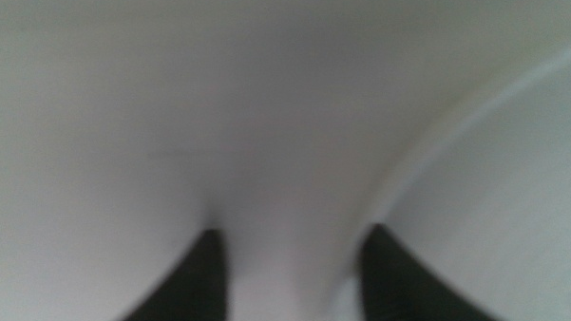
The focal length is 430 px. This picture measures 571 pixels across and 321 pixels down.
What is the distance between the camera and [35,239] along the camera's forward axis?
0.109m

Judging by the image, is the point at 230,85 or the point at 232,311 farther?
the point at 232,311

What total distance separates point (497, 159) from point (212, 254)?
0.077 metres

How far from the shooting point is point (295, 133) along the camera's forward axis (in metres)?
0.106

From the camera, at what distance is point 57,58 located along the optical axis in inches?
3.74

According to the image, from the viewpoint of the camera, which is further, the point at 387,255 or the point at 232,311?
the point at 232,311

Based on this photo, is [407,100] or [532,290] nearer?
[407,100]

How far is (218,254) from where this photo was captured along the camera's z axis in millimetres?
107

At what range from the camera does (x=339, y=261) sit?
119 millimetres

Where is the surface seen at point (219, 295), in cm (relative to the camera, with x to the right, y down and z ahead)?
(-1.6, 3.4, 10.7)

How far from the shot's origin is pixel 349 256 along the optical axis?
11.9cm

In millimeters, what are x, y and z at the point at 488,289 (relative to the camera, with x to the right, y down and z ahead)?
(60, 38, 127)

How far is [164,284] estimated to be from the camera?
0.294 feet

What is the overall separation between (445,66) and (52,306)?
119 mm

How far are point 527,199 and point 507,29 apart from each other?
4.7 cm

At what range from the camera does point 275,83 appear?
3.99 inches

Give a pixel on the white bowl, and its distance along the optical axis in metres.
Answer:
(491,204), 0.118 metres

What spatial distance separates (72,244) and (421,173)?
3.61 inches
